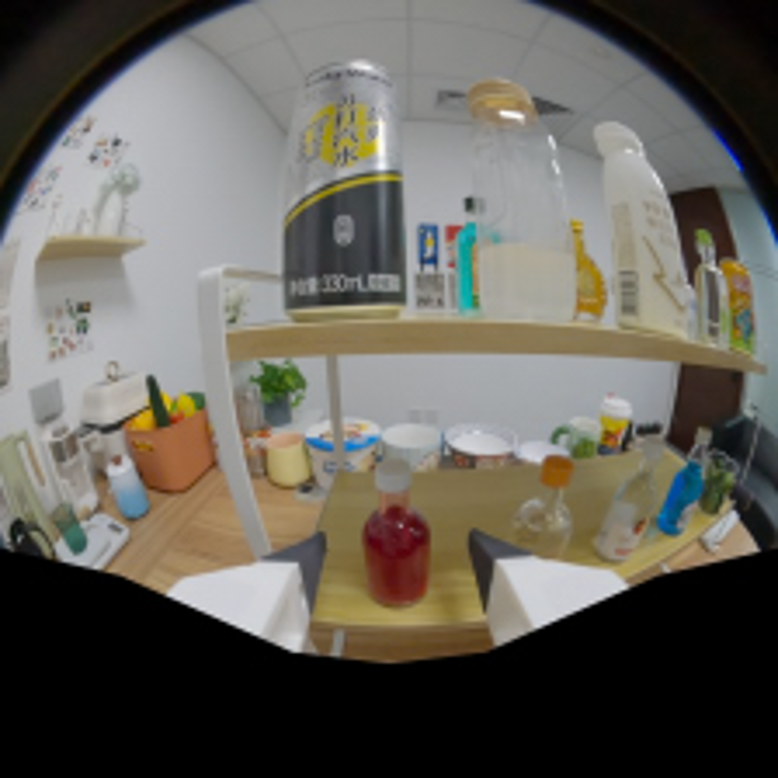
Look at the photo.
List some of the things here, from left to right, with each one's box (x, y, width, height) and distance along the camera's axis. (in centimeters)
- orange basket: [125, 410, 90, 83], 47.4 cm
- yellow cup: [264, 434, 49, 52], 55.3 cm
- black silver beverage can: [285, 59, 121, 264], 10.1 cm
- blue white plastic tub: [306, 417, 76, 73], 55.8 cm
- red liquid bottle: [361, 458, 70, 150], 13.7 cm
- clear glass bottle: [469, 80, 108, 243], 10.8 cm
- clear glass bottle: [514, 455, 59, 104], 13.7 cm
- white bowl: [514, 441, 56, 24], 59.8 cm
- clear glass bottle: [570, 219, 38, 104], 21.0 cm

